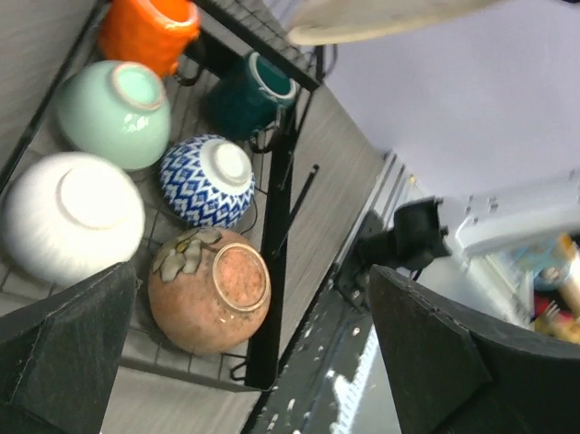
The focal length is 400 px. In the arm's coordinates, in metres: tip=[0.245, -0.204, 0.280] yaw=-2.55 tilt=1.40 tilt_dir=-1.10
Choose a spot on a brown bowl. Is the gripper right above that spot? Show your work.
Brown bowl: pixel (210, 284)
Where the gripper would land: (69, 362)
Error right in the picture ≈ 0.086 m
Error up in the picture ≈ 0.063 m
Picture right, in the arm's axes = (cos(yaw), sin(yaw)) = (cos(-2.55), sin(-2.55)) = (-0.830, -0.558)
Picture up, in the arm's axes = (-sin(yaw), cos(yaw)) = (0.558, -0.830)
Move = error right × picture right + error up × picture up = 0.086 × (-0.830, -0.558) + 0.063 × (0.558, -0.830) = (-0.036, -0.100) m
Target = tip + move = (0.245, -0.204) + (-0.036, -0.100) = (0.209, -0.304) m
Length of the move = √((-0.036)² + (-0.100)²) = 0.106 m
Lined up (within 0.02 m)? 0.106 ≥ 0.02, so no
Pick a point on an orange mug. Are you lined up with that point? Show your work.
Orange mug: pixel (147, 27)
Where the gripper would land: (69, 362)
Error right in the picture ≈ -0.016 m (measured in the arm's xy plane; from this camera angle, the point appears right of the landing spot)
Error up in the picture ≈ 0.307 m
Picture right, in the arm's axes = (cos(yaw), sin(yaw)) = (cos(-2.55), sin(-2.55)) = (-0.830, -0.558)
Picture up, in the arm's axes = (-sin(yaw), cos(yaw)) = (0.558, -0.830)
Move = error right × picture right + error up × picture up = -0.016 × (-0.830, -0.558) + 0.307 × (0.558, -0.830) = (0.185, -0.246) m
Target = tip + move = (0.245, -0.204) + (0.185, -0.246) = (0.430, -0.450) m
Length of the move = √(0.185² + (-0.246)²) = 0.308 m
Lined up (within 0.02 m)? 0.308 ≥ 0.02, so no
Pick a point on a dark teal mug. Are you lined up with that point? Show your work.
Dark teal mug: pixel (248, 101)
Where the gripper would land: (69, 362)
Error right in the picture ≈ 0.120 m
Error up in the picture ≈ 0.300 m
Picture right, in the arm's axes = (cos(yaw), sin(yaw)) = (cos(-2.55), sin(-2.55)) = (-0.830, -0.558)
Picture up, in the arm's axes = (-sin(yaw), cos(yaw)) = (0.558, -0.830)
Move = error right × picture right + error up × picture up = 0.120 × (-0.830, -0.558) + 0.300 × (0.558, -0.830) = (0.068, -0.316) m
Target = tip + move = (0.245, -0.204) + (0.068, -0.316) = (0.313, -0.520) m
Length of the move = √(0.068² + (-0.316)²) = 0.323 m
Lined up (within 0.02 m)? 0.323 ≥ 0.02, so no
